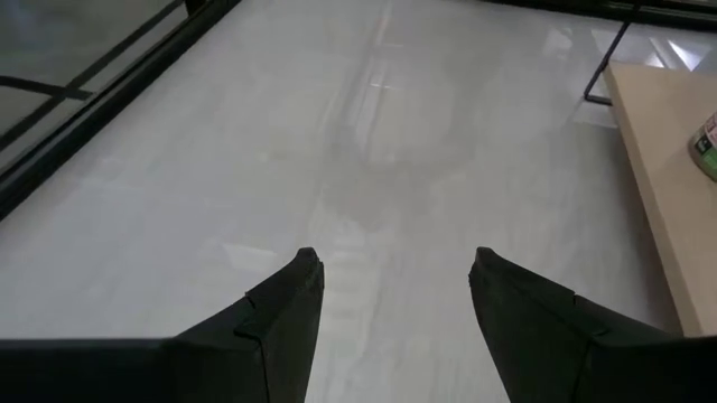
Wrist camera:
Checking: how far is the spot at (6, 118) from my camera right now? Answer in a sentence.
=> From where the picture was taken, the spot at (6, 118) is about 1562mm away.
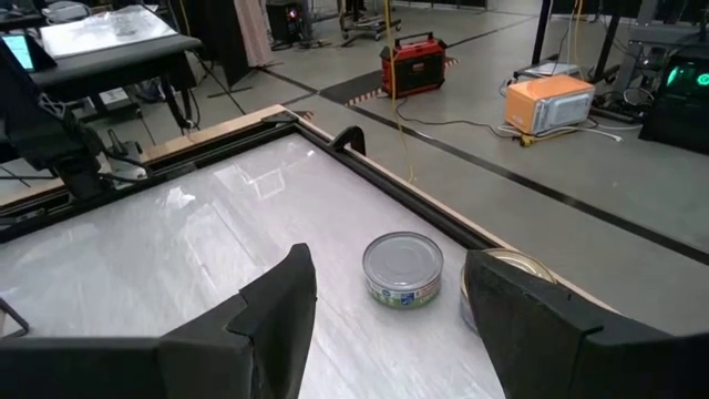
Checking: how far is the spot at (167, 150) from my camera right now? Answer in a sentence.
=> From where the picture was taken, the spot at (167, 150) is about 700mm away.
